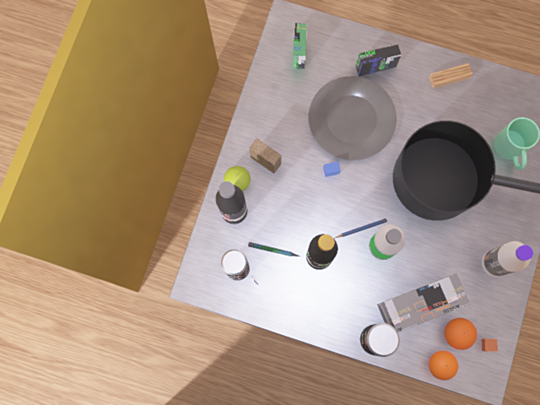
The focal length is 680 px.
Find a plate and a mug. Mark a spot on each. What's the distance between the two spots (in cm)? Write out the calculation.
Plate: at (352, 118), depth ≈ 156.2 cm
Mug: at (520, 136), depth ≈ 154.9 cm
Difference in the image plane ≈ 38.4 cm
Depth difference = 156.2 − 154.9 = 1.3 cm
Distance = √(difference in the image plane² + depth difference²) = √(38.4² + 1.3²) = 38.4 cm
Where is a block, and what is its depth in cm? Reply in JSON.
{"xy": [332, 169], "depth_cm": 150.9}
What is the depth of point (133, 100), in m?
1.475
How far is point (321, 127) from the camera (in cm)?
155.2
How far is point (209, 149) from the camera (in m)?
2.187
